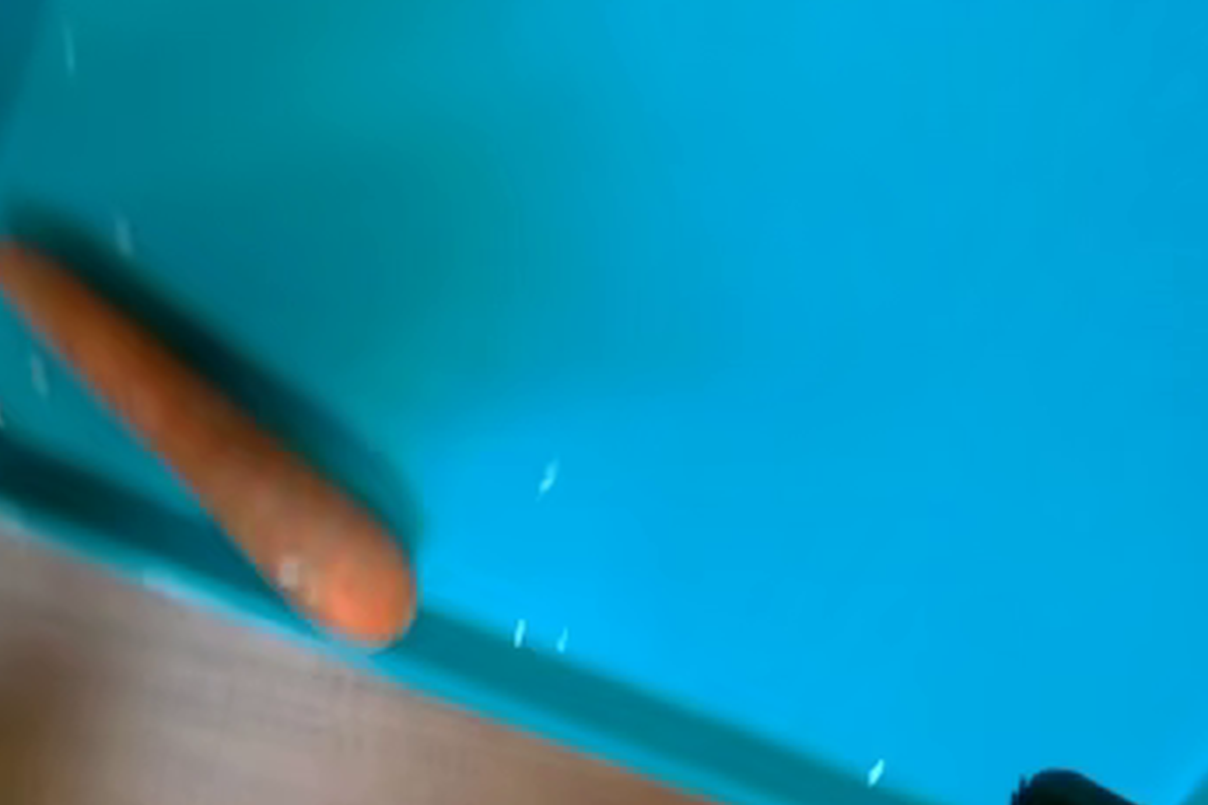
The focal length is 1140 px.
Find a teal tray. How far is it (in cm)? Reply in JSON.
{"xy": [866, 197], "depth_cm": 26.7}
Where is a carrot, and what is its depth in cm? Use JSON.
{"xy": [306, 533], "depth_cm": 25.9}
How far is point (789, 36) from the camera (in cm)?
25.2
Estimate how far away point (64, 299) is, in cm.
24.8
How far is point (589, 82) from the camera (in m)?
0.25
